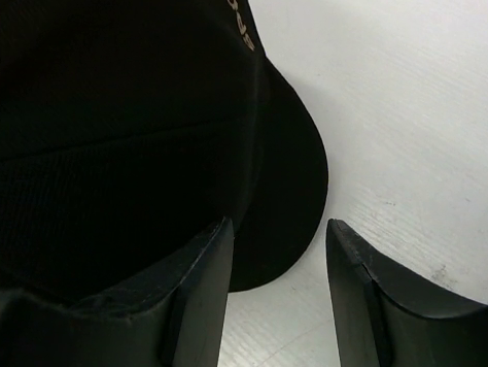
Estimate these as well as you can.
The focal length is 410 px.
What's the approach-axis offset to the brim near (279, 225) from the fingertips? Answer in meters.
about 0.071 m

how far sideways is the brim near (279, 225) from the tool tip
Answer in meters.
0.003 m to the right

